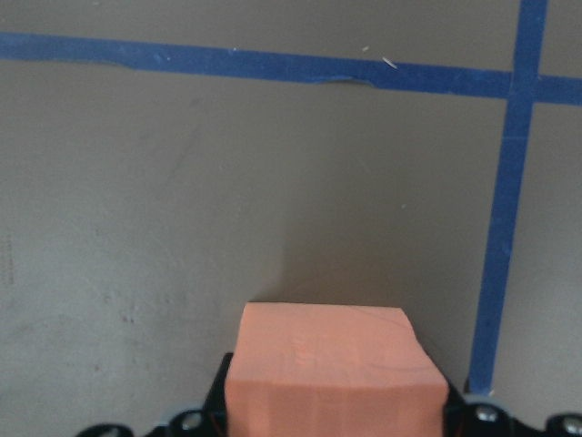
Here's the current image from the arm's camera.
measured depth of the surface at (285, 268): 166 millimeters
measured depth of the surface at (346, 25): 152 millimeters
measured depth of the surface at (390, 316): 160 millimeters
